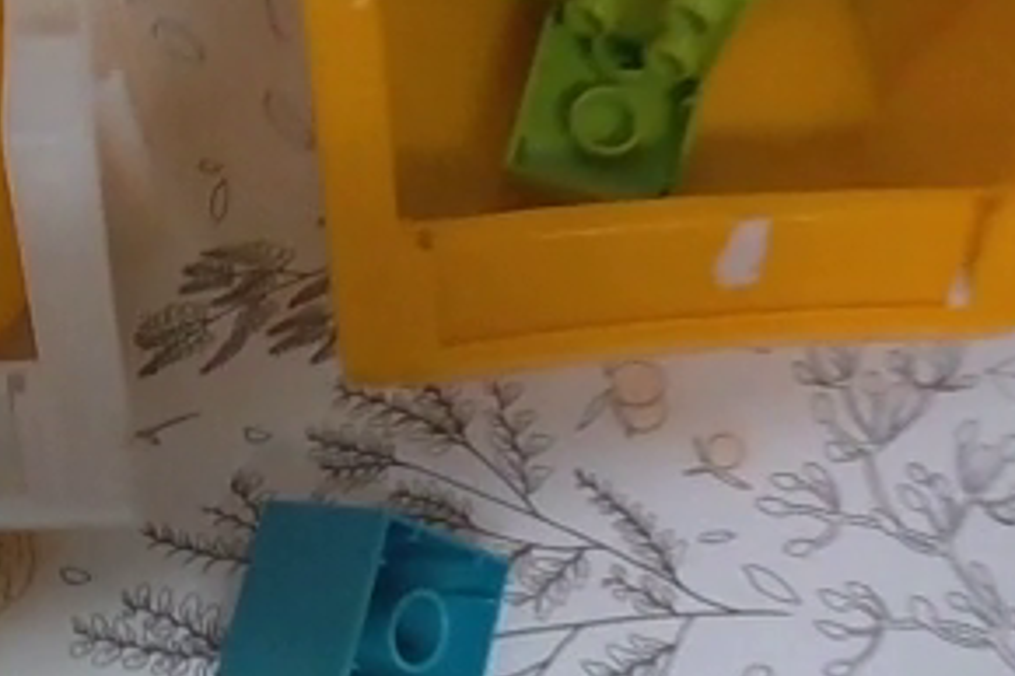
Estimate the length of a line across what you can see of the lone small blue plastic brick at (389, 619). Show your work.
Real size ~ 4.1 cm
Edge pixels: (243, 584), (491, 644)
Size in pixels = sqrt((491 - 243)**2 + (644 - 584)**2) = 255 px
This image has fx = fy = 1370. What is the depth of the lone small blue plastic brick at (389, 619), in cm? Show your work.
Distance from the camera = focal length * real size / size in pixels = 1370 * 4.1 / 255 = 22.0 cm
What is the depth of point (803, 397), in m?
0.258
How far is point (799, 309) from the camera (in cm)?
22.7
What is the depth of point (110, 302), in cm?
18.0
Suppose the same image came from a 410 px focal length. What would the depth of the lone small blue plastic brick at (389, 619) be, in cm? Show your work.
Distance from the camera = focal length * real size / size in pixels = 410 * 4.1 / 255 = 6.6 cm
